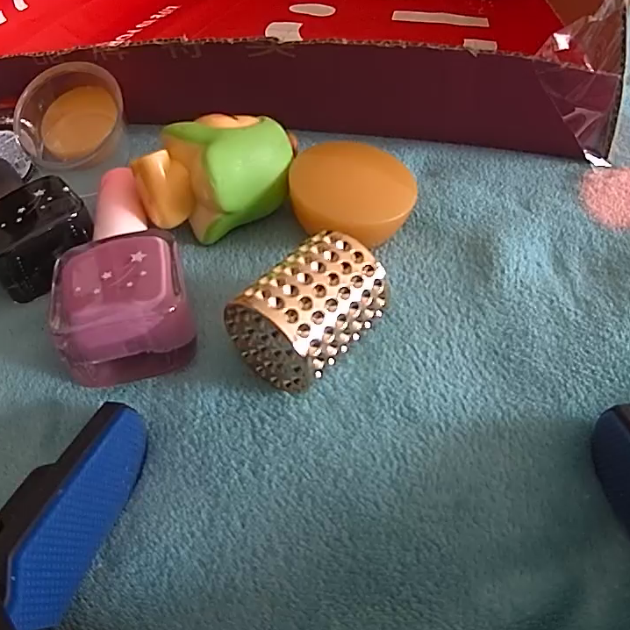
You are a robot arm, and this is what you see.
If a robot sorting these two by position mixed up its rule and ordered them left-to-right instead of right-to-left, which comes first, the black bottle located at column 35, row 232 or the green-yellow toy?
the black bottle

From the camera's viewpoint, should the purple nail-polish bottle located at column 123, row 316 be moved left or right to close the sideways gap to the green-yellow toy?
right

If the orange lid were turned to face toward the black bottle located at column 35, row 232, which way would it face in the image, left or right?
left

